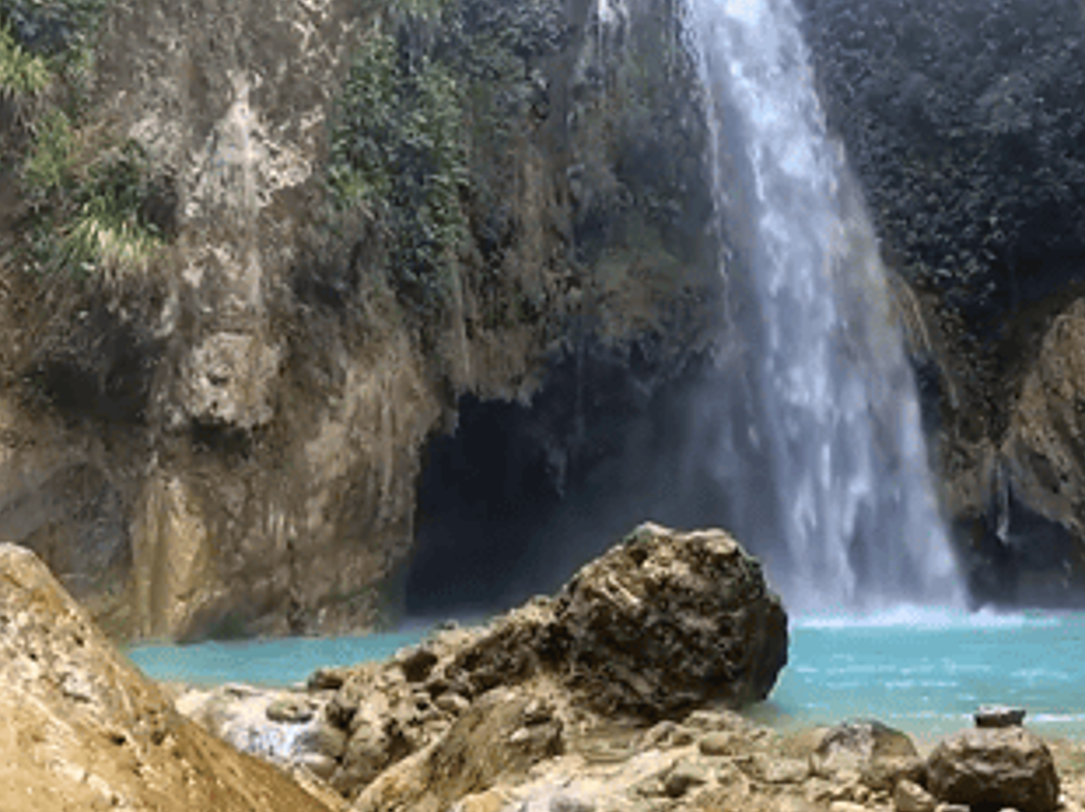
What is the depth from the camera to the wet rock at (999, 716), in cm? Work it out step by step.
Edge pixels: (972, 716), (1026, 716)
Actual size across the line of sight ~ 22.6 cm
Apparent size = 1026 - 972 = 54 px
Focal length ~ 1300 px
Depth = focal length * actual size / apparent size = 1300 * 22.6 / 54 = 544.1 cm
